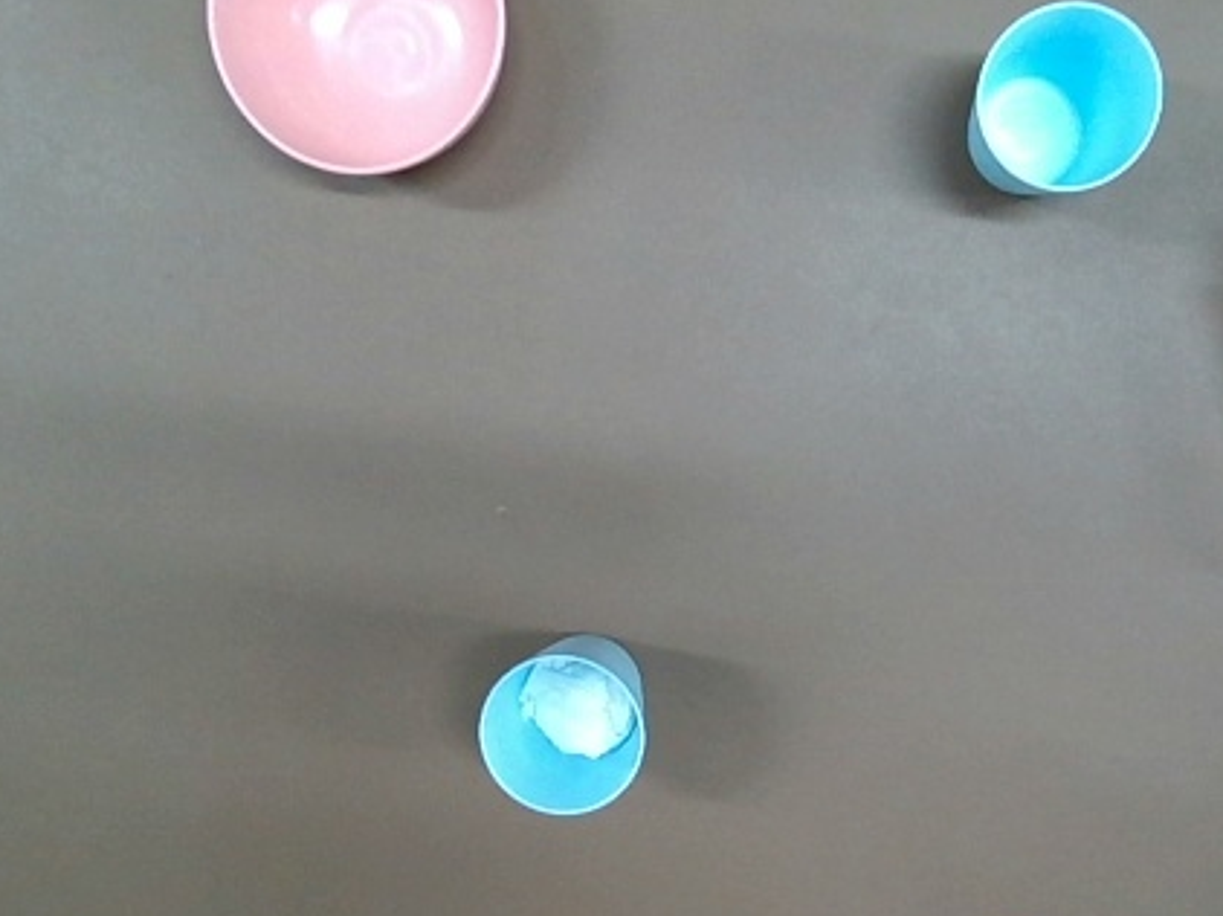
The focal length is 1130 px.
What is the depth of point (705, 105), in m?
0.544
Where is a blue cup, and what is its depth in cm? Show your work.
Position in the image: (1073, 85)
Edges: (1065, 4), (1065, 192)
Size in the image = 192 - 4 = 188 px
Actual size ≈ 8.1 cm
Depth = focal length × actual size / size in the image = 1130 × 8.1 / 188 = 48.7 cm
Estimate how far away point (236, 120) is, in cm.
55.6
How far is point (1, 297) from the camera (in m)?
0.575
